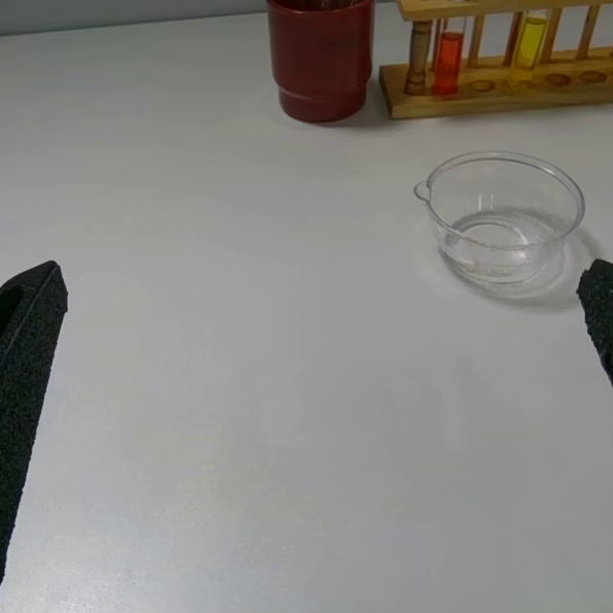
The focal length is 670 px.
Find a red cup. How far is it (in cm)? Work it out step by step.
Pixel: (319, 35)
Endpoints: (271, 45), (371, 45)
Size in pixels = 371 - 271 = 100 px
Actual size ≈ 7.2 cm
Distance from the camera = focal length · actual size / size in pixels = 670 · 7.2 / 100 = 48.2 cm
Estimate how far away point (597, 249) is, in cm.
39.7
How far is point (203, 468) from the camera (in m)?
0.32
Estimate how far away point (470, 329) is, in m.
0.36
